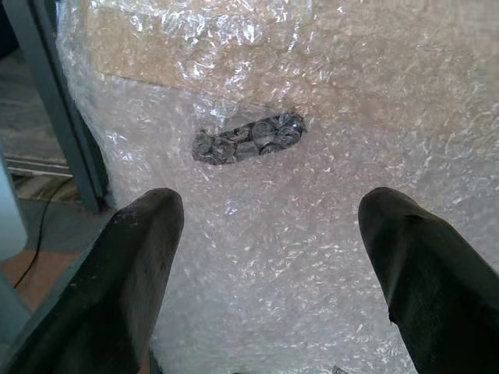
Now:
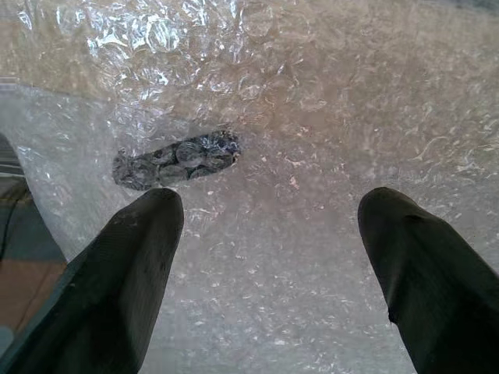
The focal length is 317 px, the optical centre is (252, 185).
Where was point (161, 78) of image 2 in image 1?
[245, 67]
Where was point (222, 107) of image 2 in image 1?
[294, 91]
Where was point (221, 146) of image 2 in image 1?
[290, 125]
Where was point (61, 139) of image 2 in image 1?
[148, 123]
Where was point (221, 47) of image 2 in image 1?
[297, 39]
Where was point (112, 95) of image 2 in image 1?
[202, 82]
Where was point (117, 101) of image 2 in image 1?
[205, 87]
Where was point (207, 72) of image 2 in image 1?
[283, 61]
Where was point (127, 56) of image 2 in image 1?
[217, 49]
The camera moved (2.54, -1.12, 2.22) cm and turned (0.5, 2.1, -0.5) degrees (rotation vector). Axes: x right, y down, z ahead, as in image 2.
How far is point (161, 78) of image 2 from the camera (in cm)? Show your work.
In image 1: (245, 67)
Lens distortion: small
Without the rotation = (245, 67) rotated by (-0.5, -2.1, 0.5) degrees = (234, 70)
Shift in x = 234 - 161 = 73 px
Pixels from centre = 234 - 252 = -18 px
Depth = (focal length × move right - pixels from centre × move ahead) / shift = (317 × 2.54 - (-18) × 2.22) / 73 = (805.18 - (-39.96)) / 73 = 845.14 / 73 = 11.6 cm
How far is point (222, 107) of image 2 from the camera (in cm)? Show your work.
In image 1: (294, 91)
Lens distortion: small
Without the rotation = (294, 91) rotated by (-0.5, -2.1, 0.5) degrees = (283, 95)
Shift in x = 283 - 222 = 61 px
Pixels from centre = 283 - 252 = 31 px
Depth = (focal length × move right - pixels from centre × move ahead) / shift = (317 × 2.54 - 31 × 2.22) / 61 = (805.18 - 68.82) / 61 = 736.36 / 61 = 12.1 cm
